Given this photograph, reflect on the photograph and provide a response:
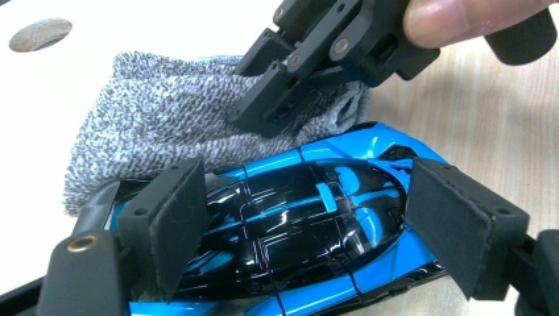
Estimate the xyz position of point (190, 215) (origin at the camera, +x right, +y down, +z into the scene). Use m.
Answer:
(-0.025, 0.016, 0.080)

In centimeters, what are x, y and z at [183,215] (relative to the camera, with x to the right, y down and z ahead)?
(-2.6, 1.5, 7.6)

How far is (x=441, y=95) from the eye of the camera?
16.7 cm

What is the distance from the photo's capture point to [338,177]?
0.368 feet

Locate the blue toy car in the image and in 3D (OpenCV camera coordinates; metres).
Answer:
[297,223], at (0.006, 0.021, 0.094)

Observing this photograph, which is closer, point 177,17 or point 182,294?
point 182,294

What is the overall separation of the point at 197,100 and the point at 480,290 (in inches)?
4.56

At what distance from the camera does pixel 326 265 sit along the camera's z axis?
0.303ft

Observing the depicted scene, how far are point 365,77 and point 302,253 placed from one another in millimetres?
63

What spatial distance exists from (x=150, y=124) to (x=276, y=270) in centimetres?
7.9

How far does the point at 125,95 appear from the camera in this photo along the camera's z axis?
0.127 meters

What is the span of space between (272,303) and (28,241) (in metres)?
0.124

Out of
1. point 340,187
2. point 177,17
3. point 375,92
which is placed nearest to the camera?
point 340,187

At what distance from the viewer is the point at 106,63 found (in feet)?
0.675

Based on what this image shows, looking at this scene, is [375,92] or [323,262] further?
[375,92]

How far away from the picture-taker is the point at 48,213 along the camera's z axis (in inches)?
5.55

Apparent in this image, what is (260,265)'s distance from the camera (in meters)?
0.091

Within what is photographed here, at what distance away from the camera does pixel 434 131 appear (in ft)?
0.503
